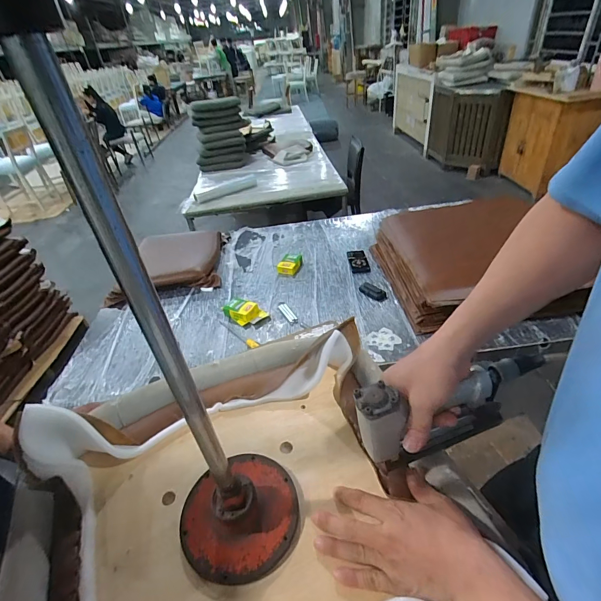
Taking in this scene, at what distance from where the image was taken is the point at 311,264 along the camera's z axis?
1534 millimetres

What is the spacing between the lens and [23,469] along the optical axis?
19.00 inches

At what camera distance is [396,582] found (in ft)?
1.208

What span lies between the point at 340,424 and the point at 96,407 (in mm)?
399

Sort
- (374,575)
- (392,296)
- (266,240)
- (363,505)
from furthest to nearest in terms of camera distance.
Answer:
(266,240) > (392,296) > (363,505) > (374,575)

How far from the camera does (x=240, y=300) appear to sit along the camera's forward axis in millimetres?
1310

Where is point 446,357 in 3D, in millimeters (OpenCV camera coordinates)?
(161, 63, 391)

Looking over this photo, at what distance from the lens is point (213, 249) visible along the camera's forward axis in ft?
5.285

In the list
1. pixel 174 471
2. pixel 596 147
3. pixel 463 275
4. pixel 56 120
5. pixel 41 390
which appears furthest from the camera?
pixel 41 390

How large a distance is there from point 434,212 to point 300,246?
23.94 inches

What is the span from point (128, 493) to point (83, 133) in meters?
0.485

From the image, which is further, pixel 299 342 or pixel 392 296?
pixel 392 296

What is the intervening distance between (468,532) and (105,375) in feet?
3.785

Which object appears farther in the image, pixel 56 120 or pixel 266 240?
pixel 266 240

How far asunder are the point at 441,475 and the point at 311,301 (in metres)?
0.928

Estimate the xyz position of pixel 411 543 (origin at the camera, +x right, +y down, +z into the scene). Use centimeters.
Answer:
(11.5, 25.2, 36.7)

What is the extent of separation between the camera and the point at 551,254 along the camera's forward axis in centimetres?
36.7

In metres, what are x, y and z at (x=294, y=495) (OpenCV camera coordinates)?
(-0.008, 0.249, 0.454)

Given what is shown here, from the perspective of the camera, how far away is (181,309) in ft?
4.489

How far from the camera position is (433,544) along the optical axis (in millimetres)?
354

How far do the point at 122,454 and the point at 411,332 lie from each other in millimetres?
925

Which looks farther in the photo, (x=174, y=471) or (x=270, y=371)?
(x=270, y=371)

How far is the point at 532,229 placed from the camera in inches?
14.84
